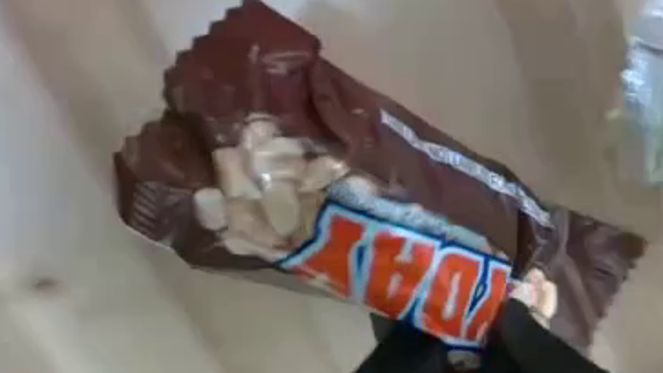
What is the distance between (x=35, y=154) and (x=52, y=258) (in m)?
0.022

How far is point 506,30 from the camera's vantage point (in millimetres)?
104

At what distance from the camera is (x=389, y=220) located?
84 mm

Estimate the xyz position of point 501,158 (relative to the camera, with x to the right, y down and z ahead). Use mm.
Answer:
(32, -5, 111)

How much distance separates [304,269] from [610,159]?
6.4 cm

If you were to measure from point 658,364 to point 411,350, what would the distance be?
7.1 centimetres

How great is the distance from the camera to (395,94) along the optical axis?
110 mm

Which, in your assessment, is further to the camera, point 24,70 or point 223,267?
point 24,70

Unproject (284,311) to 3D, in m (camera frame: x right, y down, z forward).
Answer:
(-0.010, 0.026, 0.126)

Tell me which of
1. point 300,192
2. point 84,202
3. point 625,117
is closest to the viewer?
point 300,192

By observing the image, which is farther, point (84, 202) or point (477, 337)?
point (84, 202)

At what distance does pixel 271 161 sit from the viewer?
0.081 meters

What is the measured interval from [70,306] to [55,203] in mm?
23

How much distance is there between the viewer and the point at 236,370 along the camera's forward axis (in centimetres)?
13.2

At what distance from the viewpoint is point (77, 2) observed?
115mm

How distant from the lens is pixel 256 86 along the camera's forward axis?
0.082 metres

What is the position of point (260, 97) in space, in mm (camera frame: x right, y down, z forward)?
(-9, -12, 82)

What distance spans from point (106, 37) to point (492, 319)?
0.277 feet

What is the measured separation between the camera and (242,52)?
83mm

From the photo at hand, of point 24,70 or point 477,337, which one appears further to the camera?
point 24,70

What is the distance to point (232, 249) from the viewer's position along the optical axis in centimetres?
8.4

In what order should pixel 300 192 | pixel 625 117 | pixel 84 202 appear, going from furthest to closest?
pixel 84 202, pixel 625 117, pixel 300 192
